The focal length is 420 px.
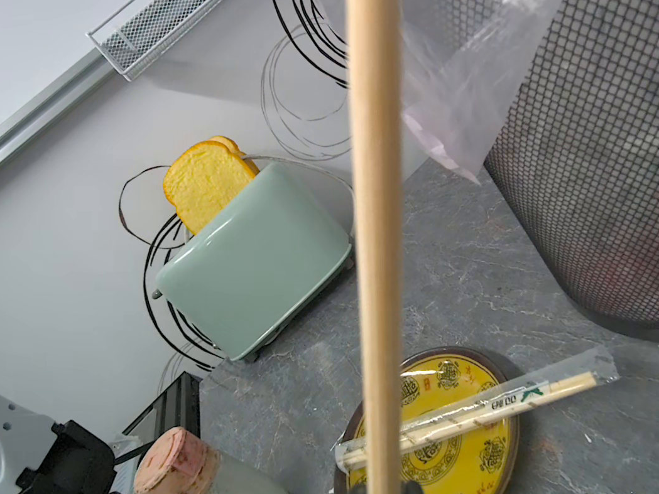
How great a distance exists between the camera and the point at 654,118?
15.8 cm

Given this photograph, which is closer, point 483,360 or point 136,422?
point 483,360

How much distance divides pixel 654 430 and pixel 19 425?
0.470m

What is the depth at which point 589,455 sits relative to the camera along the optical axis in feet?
0.726

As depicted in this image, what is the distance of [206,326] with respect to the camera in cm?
57.5

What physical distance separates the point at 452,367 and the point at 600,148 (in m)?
0.200

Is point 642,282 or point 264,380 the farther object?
point 264,380

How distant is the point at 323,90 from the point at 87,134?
1.123 ft

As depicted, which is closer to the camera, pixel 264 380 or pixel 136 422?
pixel 264 380

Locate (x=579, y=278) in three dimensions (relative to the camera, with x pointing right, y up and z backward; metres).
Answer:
(0.160, -0.019, -0.249)

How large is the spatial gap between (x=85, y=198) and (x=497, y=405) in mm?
613

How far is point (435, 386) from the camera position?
1.082ft

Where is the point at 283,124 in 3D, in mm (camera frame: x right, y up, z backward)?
(-69, 183, -701)

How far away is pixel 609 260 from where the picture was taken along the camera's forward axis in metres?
0.216

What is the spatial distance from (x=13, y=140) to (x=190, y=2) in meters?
0.276

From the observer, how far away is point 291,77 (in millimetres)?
690

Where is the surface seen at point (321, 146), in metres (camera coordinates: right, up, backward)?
(-0.007, 0.156, -0.722)

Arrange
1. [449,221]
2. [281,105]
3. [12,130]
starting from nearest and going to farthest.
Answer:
[449,221] < [12,130] < [281,105]

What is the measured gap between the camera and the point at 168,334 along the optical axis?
71.1 cm

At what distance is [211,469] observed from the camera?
32.1 centimetres

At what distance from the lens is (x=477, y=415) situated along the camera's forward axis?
26.4 cm

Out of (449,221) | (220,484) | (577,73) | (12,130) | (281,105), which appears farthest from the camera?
(281,105)

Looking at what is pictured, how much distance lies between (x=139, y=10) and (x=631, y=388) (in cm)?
63.1
